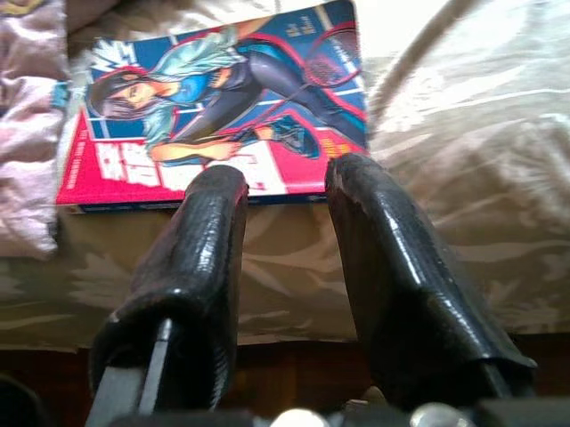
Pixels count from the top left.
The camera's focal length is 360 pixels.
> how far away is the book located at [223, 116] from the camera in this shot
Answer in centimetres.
25.6 cm
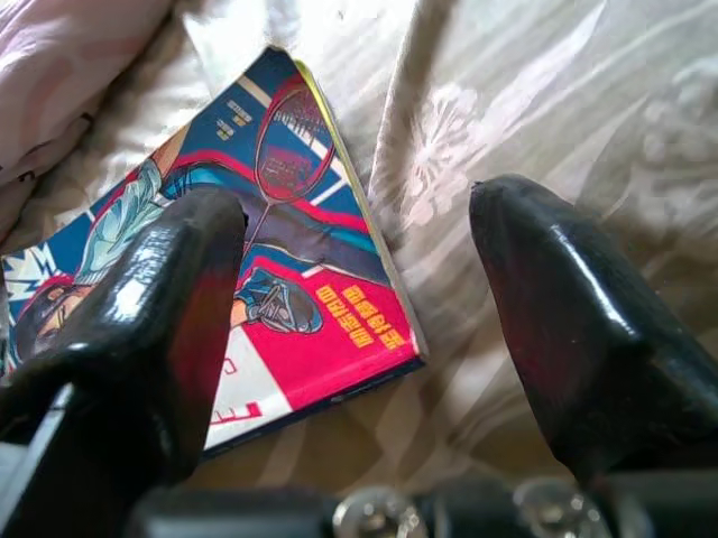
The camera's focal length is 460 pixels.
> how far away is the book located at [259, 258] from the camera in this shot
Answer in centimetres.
18.8 cm
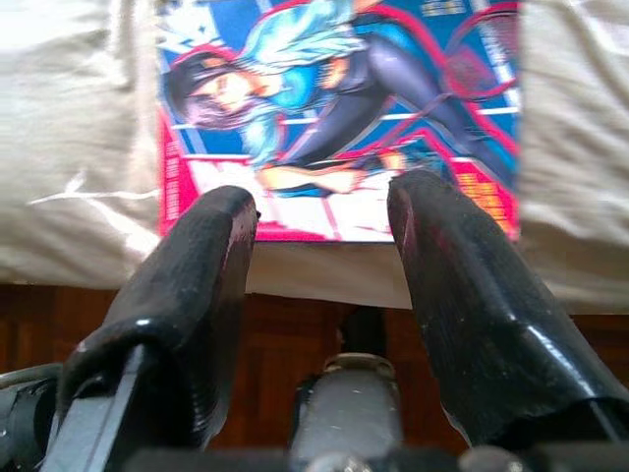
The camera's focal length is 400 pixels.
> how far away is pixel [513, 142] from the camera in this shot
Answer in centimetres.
21.6 cm
